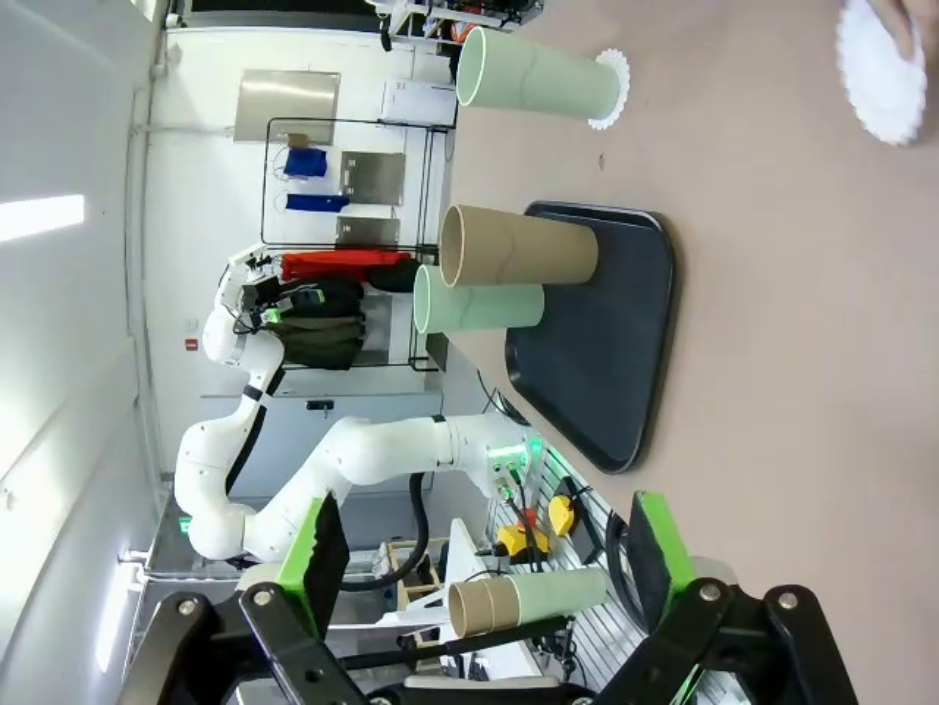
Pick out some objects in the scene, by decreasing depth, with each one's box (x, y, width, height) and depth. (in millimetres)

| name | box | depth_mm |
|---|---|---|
| red jacket | [282, 250, 129, 32] | 3947 |
| blue cloth | [286, 194, 65, 19] | 3811 |
| blue cloth | [283, 148, 44, 30] | 3685 |
| light green cup | [508, 567, 98, 57] | 770 |
| brown paper cup | [447, 577, 74, 60] | 720 |
| light green cup | [414, 266, 130, 67] | 627 |
| black tray | [506, 201, 169, 273] | 578 |
| brown paper cup | [440, 206, 159, 80] | 502 |
| white paper doily | [588, 48, 43, 81] | 497 |
| light green cup | [456, 26, 163, 93] | 446 |

